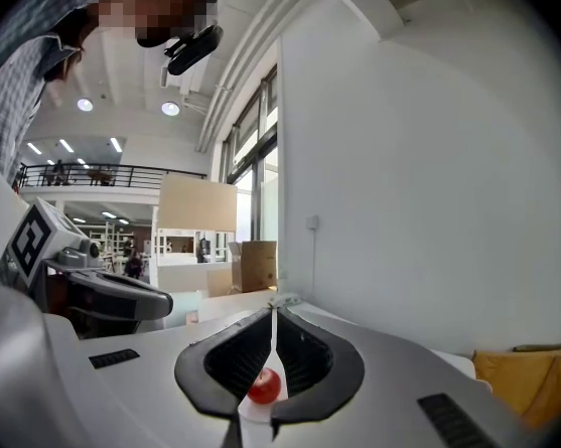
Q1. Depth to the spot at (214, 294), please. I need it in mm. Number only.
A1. 1629

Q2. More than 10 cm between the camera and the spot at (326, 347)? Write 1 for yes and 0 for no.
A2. 0

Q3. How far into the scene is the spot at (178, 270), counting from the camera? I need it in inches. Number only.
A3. 57

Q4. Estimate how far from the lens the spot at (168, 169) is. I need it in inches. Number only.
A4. 162

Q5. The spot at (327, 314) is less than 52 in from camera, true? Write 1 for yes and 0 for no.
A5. 1

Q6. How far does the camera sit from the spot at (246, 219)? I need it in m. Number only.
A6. 2.53

